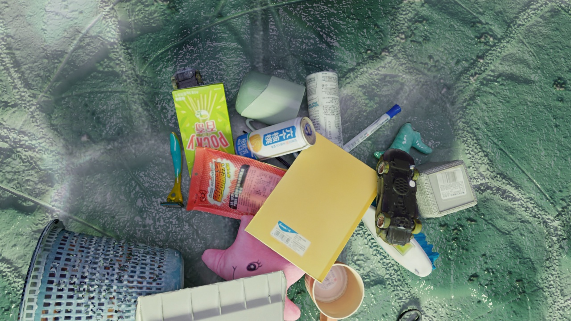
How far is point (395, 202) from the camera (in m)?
0.634
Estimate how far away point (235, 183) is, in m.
0.665
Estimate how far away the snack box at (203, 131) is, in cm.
70.3
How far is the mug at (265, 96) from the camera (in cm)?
72.3
